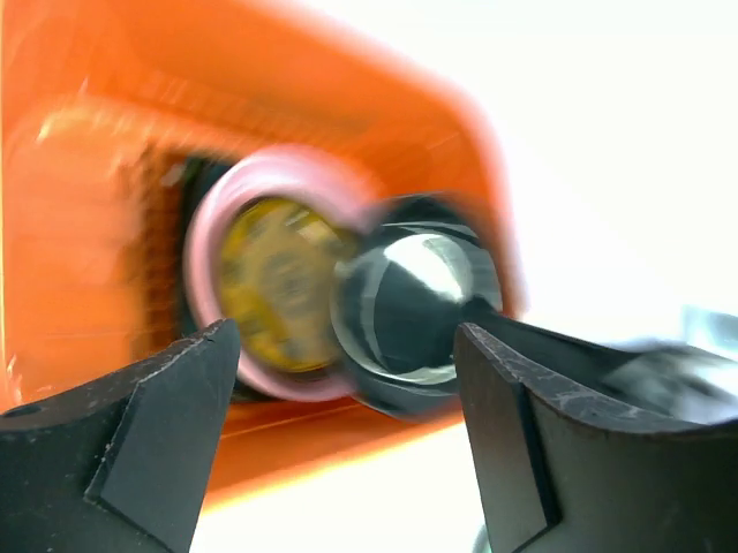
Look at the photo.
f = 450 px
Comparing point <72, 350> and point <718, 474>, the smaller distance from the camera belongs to point <718, 474>.
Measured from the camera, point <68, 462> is 66 millimeters away.
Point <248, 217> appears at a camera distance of 336 millimeters.
